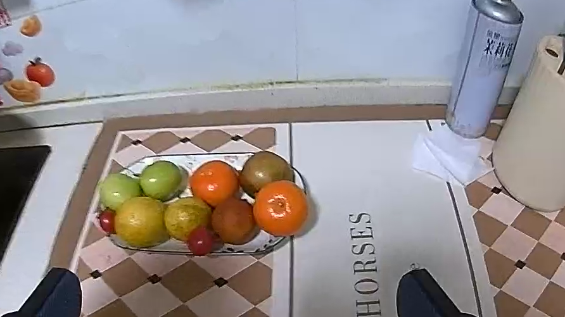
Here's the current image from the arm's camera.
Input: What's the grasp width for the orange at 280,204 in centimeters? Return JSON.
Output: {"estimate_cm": 5.9}
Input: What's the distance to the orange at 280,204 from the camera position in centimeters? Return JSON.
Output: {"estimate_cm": 41.9}
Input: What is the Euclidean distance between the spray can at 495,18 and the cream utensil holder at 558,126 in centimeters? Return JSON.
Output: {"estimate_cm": 15.9}
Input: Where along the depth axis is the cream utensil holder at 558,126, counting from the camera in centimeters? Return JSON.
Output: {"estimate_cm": 34.9}
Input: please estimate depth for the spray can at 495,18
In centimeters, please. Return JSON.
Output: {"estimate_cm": 39.7}
